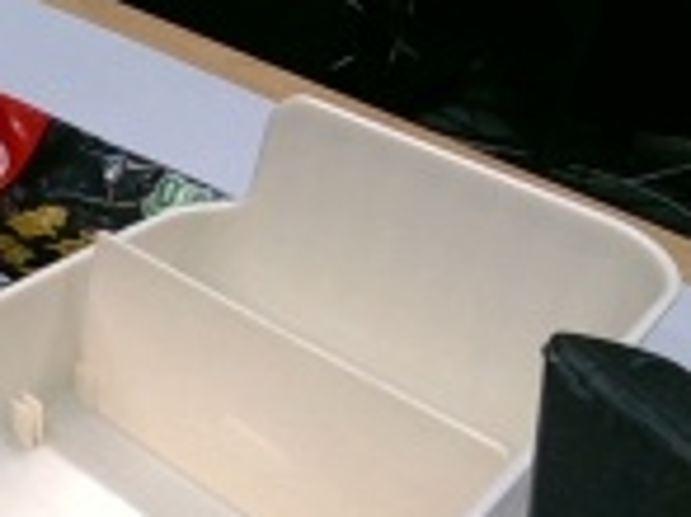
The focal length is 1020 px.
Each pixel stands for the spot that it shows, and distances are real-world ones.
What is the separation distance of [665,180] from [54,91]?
1.693 metres

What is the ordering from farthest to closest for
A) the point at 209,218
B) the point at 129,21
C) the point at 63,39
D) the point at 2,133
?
the point at 129,21, the point at 63,39, the point at 2,133, the point at 209,218

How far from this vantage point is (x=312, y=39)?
5.945 feet

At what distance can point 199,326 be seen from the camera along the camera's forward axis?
26.0cm

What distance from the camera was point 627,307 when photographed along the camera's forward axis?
0.257 metres

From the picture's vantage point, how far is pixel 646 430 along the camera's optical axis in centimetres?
8.5

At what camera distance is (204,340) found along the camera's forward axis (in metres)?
0.261

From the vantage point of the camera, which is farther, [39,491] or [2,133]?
[2,133]

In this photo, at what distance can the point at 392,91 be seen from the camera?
6.915 ft

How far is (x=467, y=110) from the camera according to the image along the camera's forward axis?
2256 millimetres

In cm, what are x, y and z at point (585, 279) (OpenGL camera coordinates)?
(5.7, -0.6, -26.5)

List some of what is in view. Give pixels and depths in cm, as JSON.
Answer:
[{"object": "white divided box", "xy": [392, 270], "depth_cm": 29.5}]

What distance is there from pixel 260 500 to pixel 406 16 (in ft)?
6.198

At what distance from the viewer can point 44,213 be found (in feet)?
1.205

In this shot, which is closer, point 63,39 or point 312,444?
point 312,444

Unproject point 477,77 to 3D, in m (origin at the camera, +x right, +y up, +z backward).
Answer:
(0.265, 0.381, -2.289)
